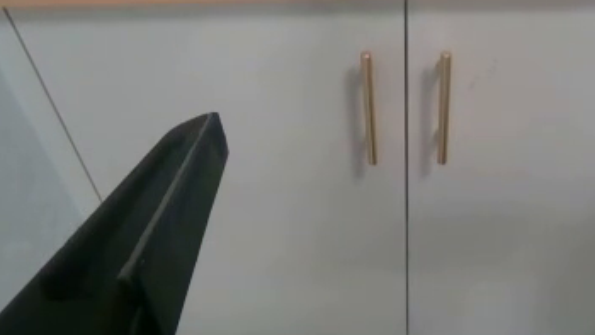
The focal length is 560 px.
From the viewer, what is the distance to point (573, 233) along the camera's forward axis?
66.7 centimetres

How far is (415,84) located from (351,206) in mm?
194

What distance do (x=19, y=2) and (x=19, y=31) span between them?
38mm

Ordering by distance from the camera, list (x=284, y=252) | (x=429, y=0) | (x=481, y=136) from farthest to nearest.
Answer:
(x=284, y=252), (x=481, y=136), (x=429, y=0)

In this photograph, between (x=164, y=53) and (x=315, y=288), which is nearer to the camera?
(x=164, y=53)

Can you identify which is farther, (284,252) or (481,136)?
(284,252)

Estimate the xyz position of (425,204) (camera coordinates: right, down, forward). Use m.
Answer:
(0.159, 0.047, 0.664)

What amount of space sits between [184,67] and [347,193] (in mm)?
236

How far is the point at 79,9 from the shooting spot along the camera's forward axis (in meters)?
0.55

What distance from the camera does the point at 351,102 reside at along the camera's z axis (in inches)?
22.67

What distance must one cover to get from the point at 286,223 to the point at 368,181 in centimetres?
12.8

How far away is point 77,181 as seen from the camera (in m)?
0.70

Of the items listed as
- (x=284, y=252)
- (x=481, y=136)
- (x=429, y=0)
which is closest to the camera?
(x=429, y=0)

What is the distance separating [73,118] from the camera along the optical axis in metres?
0.64

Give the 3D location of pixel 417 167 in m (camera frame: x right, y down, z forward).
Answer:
(0.139, 0.001, 0.625)

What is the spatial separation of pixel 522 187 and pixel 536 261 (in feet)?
0.48

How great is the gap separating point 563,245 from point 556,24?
33.5 centimetres

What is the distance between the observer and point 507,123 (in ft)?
1.85

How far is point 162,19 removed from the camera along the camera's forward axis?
21.21 inches

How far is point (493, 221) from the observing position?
0.67 meters

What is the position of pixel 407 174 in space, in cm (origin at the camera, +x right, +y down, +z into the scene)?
(12.9, 0.9, 63.5)

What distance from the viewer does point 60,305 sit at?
0.267 feet

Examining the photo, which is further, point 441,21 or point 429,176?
point 429,176
